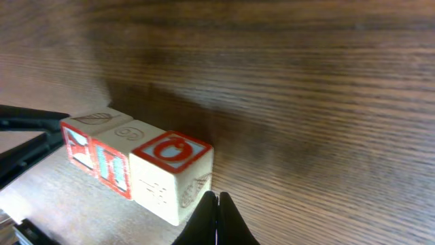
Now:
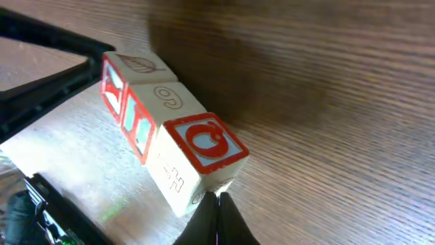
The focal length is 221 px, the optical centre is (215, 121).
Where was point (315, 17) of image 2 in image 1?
[197, 63]
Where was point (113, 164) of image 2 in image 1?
[86, 200]
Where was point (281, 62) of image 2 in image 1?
[184, 100]
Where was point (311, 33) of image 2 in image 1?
[198, 75]
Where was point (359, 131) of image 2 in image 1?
[250, 150]
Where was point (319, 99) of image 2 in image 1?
[217, 126]
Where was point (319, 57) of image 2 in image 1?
[208, 93]
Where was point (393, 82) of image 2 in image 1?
[259, 109]
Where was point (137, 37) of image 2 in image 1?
[82, 87]
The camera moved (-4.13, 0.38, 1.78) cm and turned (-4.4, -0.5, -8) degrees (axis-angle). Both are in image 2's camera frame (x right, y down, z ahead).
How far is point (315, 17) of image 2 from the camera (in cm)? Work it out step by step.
Match in image 1: (197, 63)
Lens distortion: small
Corrected for the turn = (197, 63) rotated by (4.4, 0.5, 8) degrees = (208, 43)
Shift in x = 208 - 315 = -107 px
Pixels from centre = 208 - 215 = -7 px
Depth = (focal length * move right - pixels from centre * move ahead) / shift = (221 * (-4.13) - (-7) * 1.78) / (-107) = (-912.73 - (-12.46)) / (-107) = -900.27 / (-107) = 8.4 cm
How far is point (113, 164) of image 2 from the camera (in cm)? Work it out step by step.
Match in image 1: (86, 200)
Lens distortion: small
Corrected for the turn = (86, 200) rotated by (4.4, 0.5, 8) degrees = (83, 163)
Shift in x = 83 - 113 = -30 px
Pixels from centre = 83 - 215 = -132 px
Depth = (focal length * move right - pixels from centre * move ahead) / shift = (221 * (-4.13) - (-132) * 1.78) / (-30) = (-912.73 - (-234.96)) / (-30) = -677.77 / (-30) = 22.6 cm
